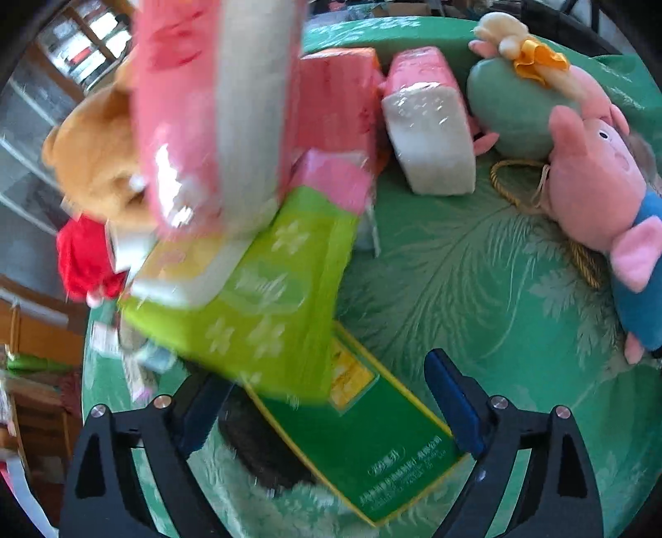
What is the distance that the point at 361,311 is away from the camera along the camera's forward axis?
14.9 centimetres

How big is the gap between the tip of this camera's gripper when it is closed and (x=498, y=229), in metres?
0.130

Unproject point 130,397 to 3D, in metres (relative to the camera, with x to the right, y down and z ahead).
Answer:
(-0.198, 0.119, 0.175)

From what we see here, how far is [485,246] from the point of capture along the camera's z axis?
13.7 centimetres

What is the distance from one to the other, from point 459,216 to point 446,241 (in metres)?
0.023

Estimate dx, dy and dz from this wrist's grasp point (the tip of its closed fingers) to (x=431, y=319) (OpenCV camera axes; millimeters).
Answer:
(57, -11, 3)

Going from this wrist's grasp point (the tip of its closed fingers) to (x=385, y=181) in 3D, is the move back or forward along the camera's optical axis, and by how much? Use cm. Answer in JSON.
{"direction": "forward", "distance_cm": 4.9}

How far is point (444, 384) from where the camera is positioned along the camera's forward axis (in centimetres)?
8.8

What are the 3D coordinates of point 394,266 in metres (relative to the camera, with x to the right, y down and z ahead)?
(0.040, -0.007, 0.152)

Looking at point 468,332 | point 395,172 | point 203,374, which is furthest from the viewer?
point 395,172

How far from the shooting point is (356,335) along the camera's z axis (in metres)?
0.145

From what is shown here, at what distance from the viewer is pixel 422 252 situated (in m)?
0.150

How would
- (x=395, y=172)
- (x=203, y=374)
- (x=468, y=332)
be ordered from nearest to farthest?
(x=203, y=374) → (x=468, y=332) → (x=395, y=172)

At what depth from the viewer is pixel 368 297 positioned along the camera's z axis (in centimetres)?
15.1

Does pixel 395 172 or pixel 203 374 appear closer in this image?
pixel 203 374

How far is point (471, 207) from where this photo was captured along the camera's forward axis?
150 mm

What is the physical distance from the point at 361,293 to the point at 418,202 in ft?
0.251

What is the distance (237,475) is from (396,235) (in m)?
0.197

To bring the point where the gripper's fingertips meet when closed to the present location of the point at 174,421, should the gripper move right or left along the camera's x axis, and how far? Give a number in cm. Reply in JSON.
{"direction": "left", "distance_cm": 5.2}

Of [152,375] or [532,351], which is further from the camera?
[152,375]

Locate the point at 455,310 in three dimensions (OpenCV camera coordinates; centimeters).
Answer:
(7.2, 1.8, 13.1)

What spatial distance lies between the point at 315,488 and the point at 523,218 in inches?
8.64

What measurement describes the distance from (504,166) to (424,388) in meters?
0.180

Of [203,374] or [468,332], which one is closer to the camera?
[203,374]

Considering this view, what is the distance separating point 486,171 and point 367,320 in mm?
149

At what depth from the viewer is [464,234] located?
145mm

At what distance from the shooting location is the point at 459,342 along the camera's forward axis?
0.405 feet
